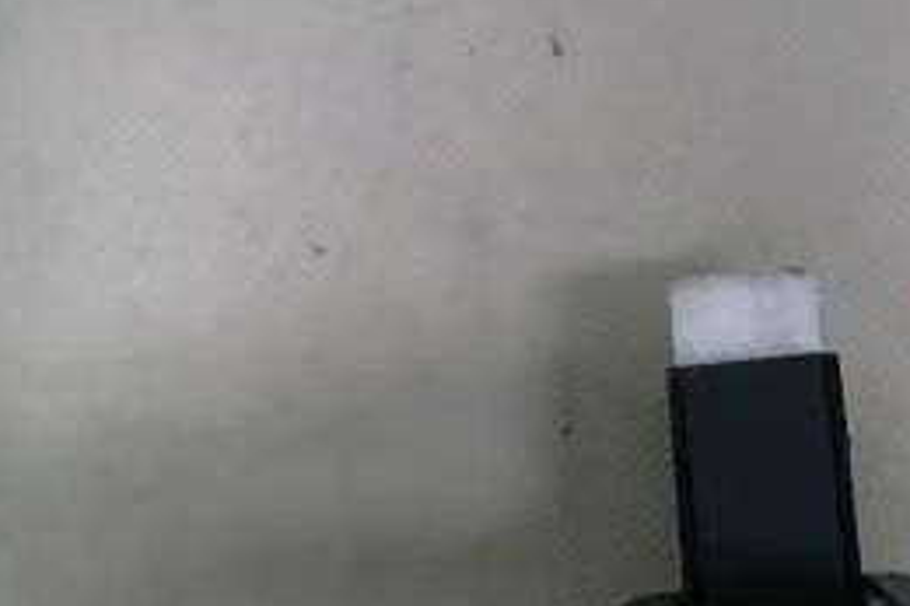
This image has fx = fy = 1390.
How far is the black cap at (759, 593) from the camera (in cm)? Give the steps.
True size: about 1.2 cm
Edges: (684, 600), (862, 585)
Size in pixels = sqrt((862 - 684)^2 + (600 - 585)^2) = 179 px
Depth = focal length * true size / size in pixels = 1390 * 1.2 / 179 = 9.3 cm
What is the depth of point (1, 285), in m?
0.114
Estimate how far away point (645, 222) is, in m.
0.112
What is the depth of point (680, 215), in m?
0.112
